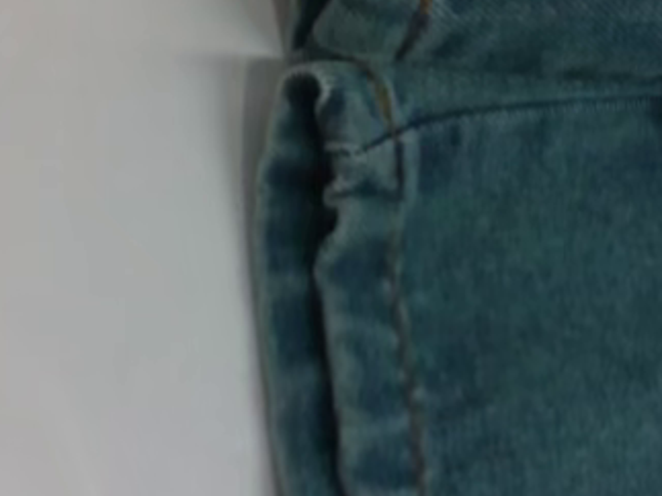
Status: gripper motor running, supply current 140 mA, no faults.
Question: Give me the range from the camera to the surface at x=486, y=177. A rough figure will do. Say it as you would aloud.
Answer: twenty-three centimetres

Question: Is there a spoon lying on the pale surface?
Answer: No, there isn't.

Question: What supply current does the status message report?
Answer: 140 mA

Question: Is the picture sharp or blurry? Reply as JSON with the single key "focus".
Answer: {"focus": "blurry"}

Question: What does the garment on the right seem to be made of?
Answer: It seems to be made of denim.

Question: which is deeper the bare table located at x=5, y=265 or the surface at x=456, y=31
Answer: the surface at x=456, y=31

